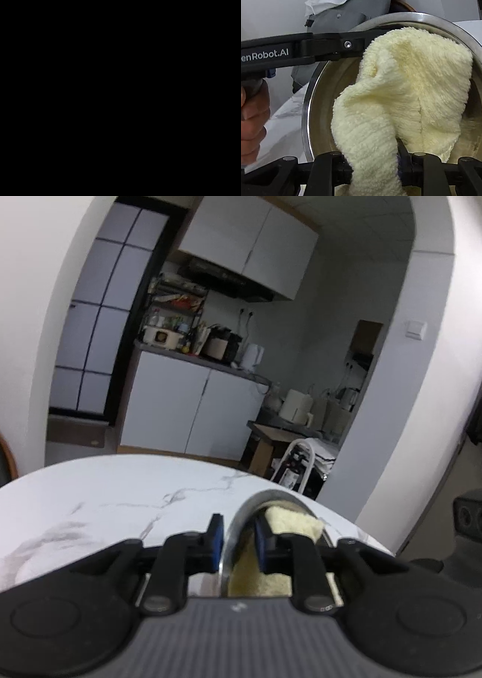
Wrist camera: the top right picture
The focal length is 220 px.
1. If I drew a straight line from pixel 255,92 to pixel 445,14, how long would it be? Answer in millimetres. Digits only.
566
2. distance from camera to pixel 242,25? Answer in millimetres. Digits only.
660
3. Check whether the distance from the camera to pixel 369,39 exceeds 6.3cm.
yes
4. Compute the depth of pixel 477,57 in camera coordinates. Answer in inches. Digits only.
4.4
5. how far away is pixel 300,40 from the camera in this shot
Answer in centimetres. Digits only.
13.1
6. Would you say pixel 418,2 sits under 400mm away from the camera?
no
